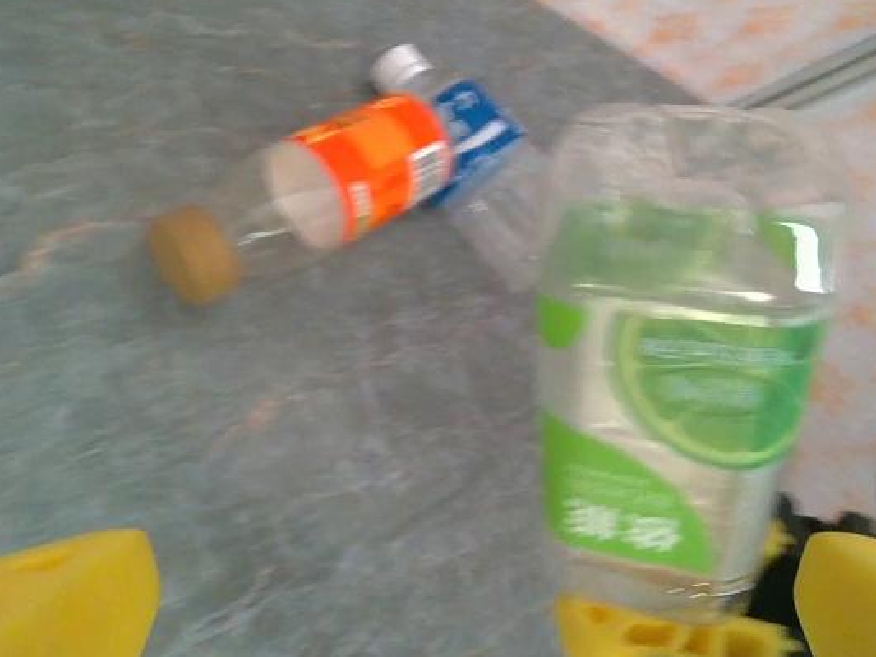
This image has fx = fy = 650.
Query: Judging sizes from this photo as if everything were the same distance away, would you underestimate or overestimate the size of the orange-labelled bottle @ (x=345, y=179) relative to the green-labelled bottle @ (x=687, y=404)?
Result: underestimate
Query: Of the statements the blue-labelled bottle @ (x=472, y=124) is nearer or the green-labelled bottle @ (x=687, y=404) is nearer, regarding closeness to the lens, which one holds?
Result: the green-labelled bottle is nearer
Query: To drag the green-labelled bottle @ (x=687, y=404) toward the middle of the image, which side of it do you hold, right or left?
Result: left
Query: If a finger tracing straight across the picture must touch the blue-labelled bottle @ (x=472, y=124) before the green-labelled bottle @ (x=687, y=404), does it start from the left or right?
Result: left
